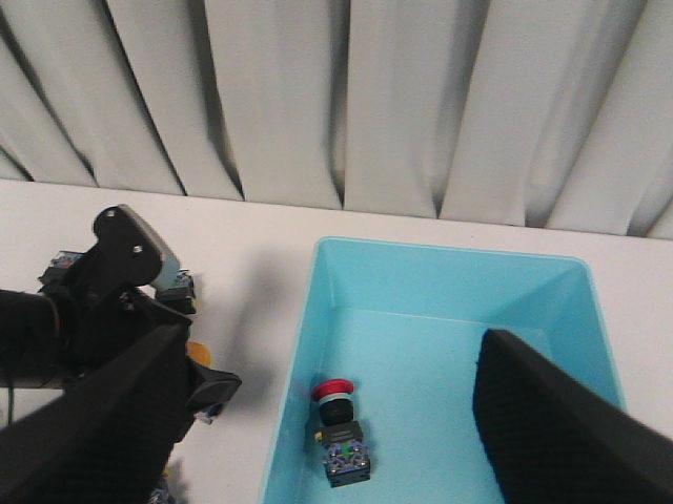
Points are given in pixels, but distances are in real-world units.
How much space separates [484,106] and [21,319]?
0.407 meters

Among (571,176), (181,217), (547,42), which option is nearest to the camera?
(547,42)

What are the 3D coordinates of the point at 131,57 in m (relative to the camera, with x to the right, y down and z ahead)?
(-0.193, -0.176, 0.501)

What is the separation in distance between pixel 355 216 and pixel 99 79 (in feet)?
1.044

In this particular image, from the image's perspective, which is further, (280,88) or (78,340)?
(280,88)

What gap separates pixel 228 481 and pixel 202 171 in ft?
1.149

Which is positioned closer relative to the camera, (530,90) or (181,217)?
(530,90)

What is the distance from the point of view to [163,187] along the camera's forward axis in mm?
668

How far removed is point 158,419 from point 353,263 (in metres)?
0.398

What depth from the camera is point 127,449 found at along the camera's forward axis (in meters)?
0.086

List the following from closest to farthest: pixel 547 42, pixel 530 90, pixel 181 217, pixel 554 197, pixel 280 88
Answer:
1. pixel 547 42
2. pixel 530 90
3. pixel 280 88
4. pixel 554 197
5. pixel 181 217

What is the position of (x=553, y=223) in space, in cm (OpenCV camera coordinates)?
(25.9, -2.0, 61.2)

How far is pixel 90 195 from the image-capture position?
678 millimetres

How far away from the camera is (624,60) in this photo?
441mm

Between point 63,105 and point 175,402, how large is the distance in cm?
58.5

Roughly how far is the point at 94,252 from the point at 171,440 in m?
0.259

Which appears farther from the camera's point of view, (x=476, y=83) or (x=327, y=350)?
(x=327, y=350)

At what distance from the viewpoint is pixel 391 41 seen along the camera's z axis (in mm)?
448

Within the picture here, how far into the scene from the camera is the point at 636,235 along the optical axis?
24.04 inches

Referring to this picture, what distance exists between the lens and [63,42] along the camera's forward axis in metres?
0.505

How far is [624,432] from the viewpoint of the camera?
0.257 ft

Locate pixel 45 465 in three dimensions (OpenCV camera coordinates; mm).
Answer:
(-37, 29, 67)

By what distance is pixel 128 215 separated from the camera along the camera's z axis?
33.2 centimetres
